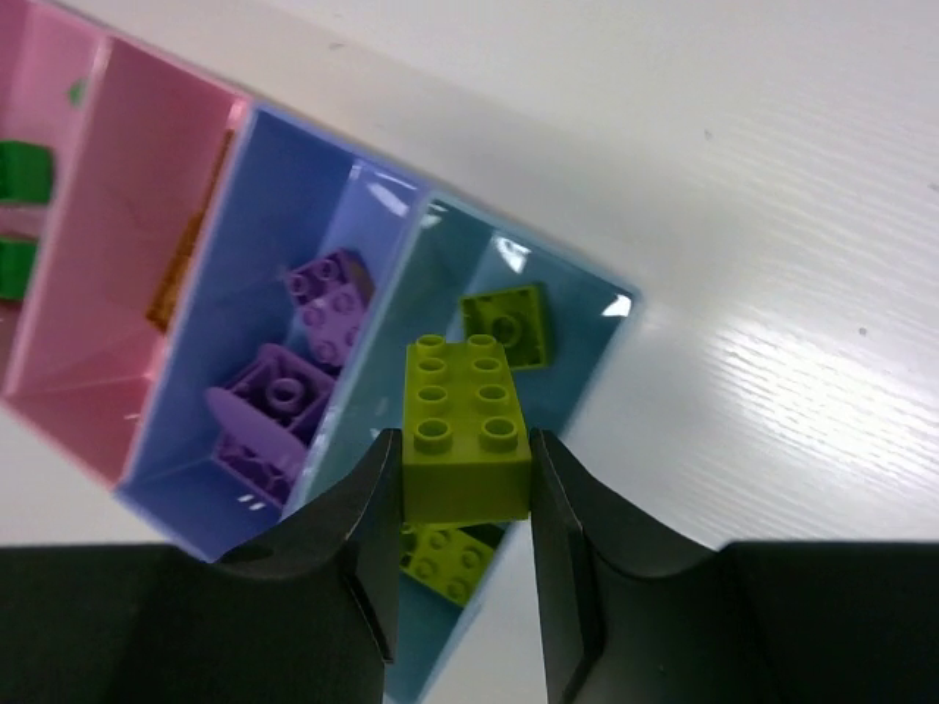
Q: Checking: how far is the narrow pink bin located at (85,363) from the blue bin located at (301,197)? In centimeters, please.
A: 13.8cm
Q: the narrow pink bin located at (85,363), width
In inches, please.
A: 2.2in
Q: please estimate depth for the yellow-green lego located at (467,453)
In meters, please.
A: 0.137m
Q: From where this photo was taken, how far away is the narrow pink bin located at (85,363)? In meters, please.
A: 0.274m
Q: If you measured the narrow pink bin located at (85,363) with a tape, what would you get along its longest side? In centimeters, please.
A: 16.7cm
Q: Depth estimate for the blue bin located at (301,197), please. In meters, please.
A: 0.239m
